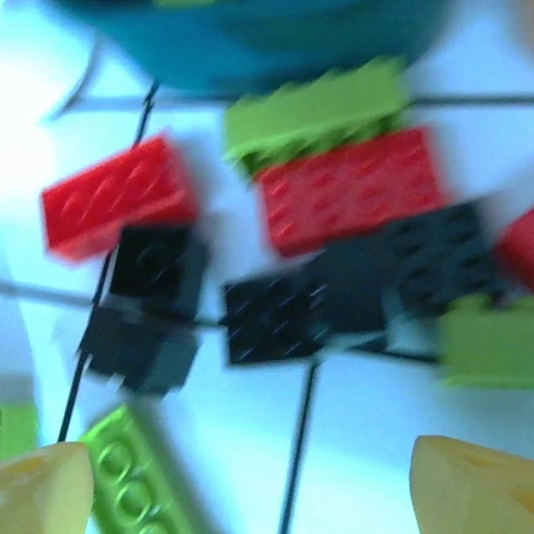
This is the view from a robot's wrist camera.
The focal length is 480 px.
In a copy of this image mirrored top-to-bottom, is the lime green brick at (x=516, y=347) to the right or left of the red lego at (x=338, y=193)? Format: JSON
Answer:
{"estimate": "right"}
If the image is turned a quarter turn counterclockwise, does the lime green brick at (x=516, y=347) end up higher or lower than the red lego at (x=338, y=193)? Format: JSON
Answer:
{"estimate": "higher"}
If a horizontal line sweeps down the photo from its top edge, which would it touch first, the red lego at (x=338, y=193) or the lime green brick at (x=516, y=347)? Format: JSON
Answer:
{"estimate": "the red lego"}
